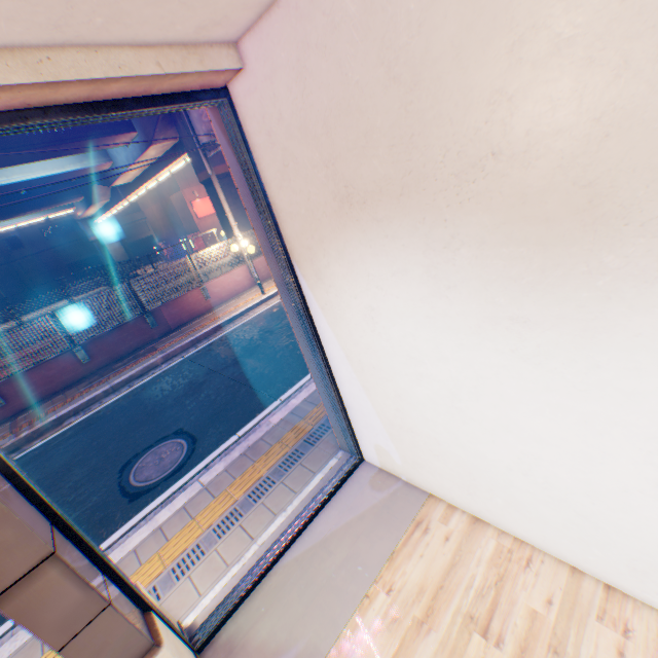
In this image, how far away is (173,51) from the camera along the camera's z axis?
82.2 inches

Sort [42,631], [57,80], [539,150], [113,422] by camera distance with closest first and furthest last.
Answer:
[539,150], [57,80], [42,631], [113,422]

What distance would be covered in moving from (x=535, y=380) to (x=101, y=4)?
121 inches

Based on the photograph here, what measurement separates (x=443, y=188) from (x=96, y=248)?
185 ft

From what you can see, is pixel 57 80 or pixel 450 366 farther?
pixel 450 366

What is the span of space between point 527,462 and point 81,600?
313 centimetres

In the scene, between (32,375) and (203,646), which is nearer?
(203,646)

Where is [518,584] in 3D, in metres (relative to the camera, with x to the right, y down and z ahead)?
(1.57, 2.12, 2.72)

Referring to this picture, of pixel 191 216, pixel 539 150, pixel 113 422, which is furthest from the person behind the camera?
pixel 191 216

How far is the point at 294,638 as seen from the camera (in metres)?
2.86

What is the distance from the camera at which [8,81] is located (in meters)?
1.62

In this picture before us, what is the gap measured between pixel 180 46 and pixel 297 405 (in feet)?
16.2

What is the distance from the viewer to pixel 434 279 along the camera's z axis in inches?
87.8

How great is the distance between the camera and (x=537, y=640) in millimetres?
2412

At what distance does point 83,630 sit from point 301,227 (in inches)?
125

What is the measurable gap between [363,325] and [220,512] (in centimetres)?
326

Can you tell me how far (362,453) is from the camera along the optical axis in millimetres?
4309

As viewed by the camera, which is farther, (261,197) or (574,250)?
(261,197)

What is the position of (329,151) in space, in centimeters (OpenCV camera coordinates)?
(0, -123, 229)

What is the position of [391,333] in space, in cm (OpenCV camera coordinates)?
(53, 4, 279)

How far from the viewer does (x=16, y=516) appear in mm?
1778

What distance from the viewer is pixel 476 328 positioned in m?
2.20

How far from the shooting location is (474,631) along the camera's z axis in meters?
2.55
